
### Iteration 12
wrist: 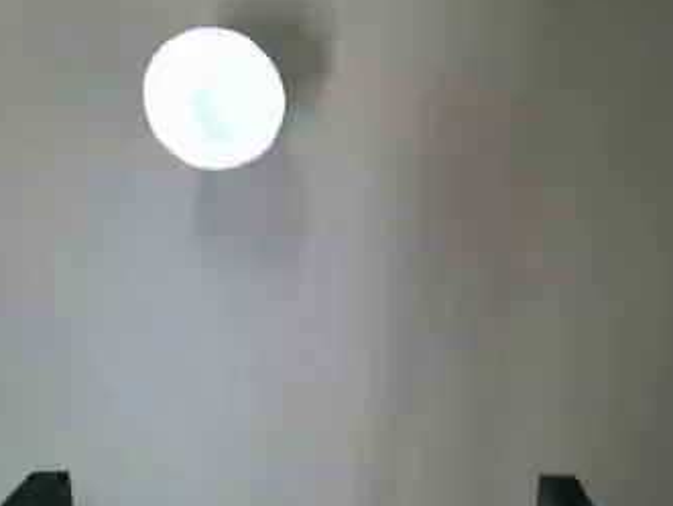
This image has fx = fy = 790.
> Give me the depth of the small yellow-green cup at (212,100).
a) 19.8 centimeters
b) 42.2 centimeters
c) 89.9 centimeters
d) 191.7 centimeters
b)
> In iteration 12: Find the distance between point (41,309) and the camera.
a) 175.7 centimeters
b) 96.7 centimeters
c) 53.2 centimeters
c)

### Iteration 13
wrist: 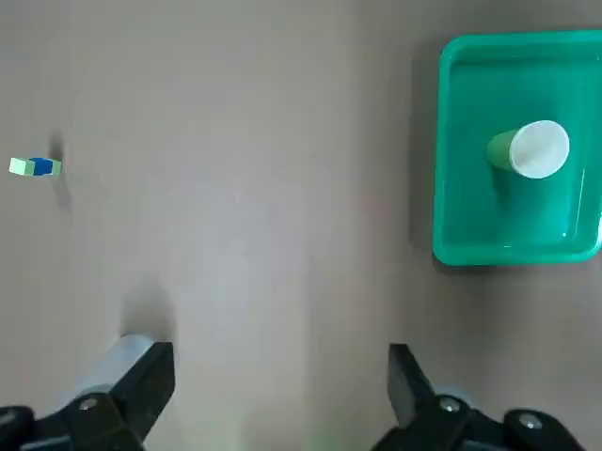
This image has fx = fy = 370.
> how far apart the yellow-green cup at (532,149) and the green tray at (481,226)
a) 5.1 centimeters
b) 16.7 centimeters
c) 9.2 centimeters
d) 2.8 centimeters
b)
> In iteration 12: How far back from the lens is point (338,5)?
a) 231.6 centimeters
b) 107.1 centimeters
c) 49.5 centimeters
c)
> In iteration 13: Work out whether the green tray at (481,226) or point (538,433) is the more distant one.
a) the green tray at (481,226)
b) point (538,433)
a)
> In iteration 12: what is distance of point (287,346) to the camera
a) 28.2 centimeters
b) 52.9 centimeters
b)
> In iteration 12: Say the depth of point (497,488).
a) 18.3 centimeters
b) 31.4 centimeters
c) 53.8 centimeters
c)
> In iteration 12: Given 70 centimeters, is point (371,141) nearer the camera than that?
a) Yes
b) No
a)
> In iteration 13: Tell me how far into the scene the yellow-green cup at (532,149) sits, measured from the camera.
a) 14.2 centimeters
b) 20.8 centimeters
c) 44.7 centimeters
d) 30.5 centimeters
c)
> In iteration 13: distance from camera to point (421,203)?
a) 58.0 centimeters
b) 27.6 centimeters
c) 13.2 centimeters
a)
